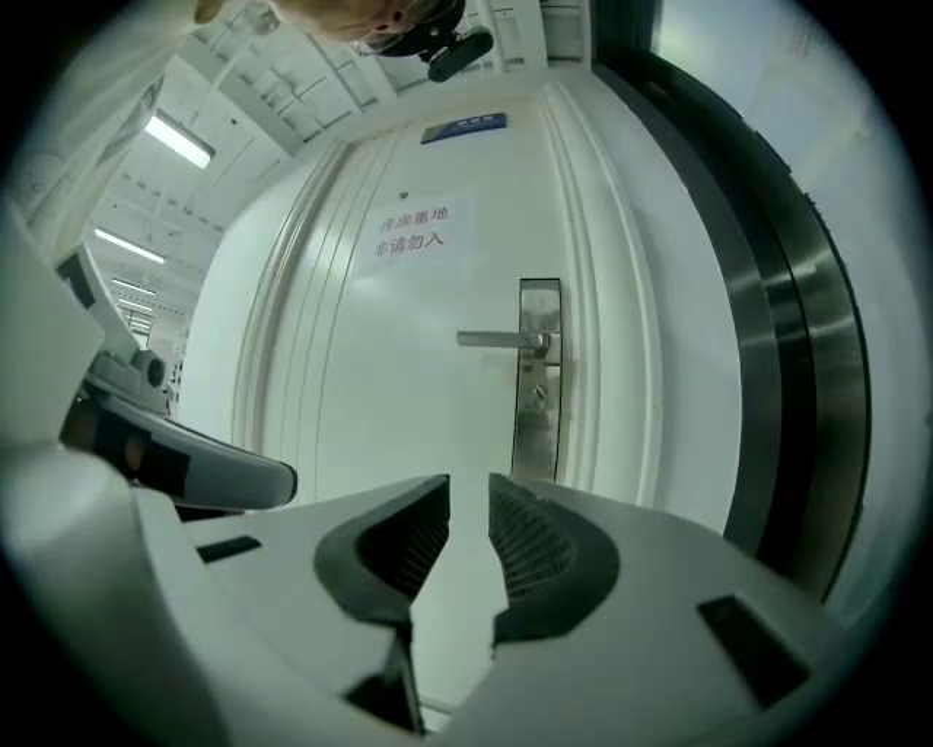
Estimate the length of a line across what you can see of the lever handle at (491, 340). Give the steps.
Physical size ≈ 12.6 cm
Edge pixels: (457, 340), (544, 340)
Size in the image = 544 - 457 = 87 px
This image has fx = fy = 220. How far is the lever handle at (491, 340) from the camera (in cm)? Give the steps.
Distance = focal length × physical size / size in the image = 220 × 12.6 / 87 = 31.9 cm
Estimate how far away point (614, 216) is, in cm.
28.7
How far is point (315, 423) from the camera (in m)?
0.458
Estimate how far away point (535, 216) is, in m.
0.377
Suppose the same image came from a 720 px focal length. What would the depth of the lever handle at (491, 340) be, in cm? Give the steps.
Distance = focal length × physical size / size in the image = 720 × 12.6 / 87 = 104.3 cm
